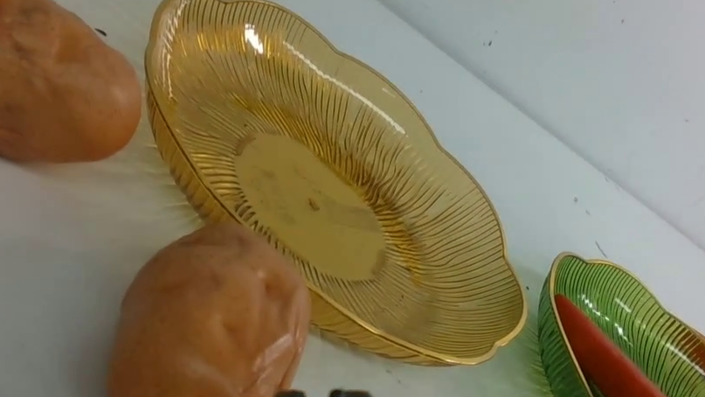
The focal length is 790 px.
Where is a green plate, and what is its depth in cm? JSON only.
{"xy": [657, 339], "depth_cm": 59.9}
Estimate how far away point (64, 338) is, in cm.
27.6
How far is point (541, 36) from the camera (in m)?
0.801
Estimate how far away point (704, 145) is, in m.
0.893
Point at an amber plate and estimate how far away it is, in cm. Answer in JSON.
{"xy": [303, 153], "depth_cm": 46.4}
